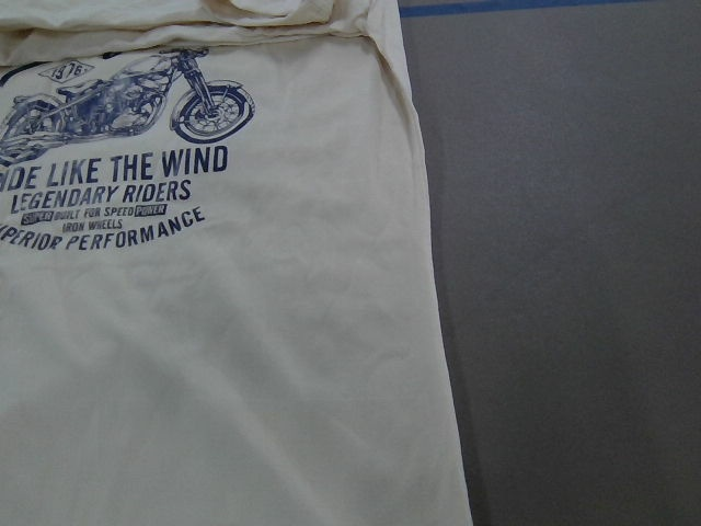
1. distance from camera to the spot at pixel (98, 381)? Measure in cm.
24.5
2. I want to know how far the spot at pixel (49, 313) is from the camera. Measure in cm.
26.5
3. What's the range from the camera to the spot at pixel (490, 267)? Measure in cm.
25.3
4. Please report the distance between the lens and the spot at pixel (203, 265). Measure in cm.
26.8
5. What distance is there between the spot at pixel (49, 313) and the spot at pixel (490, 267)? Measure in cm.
22.9
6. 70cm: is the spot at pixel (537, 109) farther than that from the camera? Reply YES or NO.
NO.
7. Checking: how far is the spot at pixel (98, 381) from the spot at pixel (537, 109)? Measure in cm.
27.7
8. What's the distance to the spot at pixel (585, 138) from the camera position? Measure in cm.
28.1
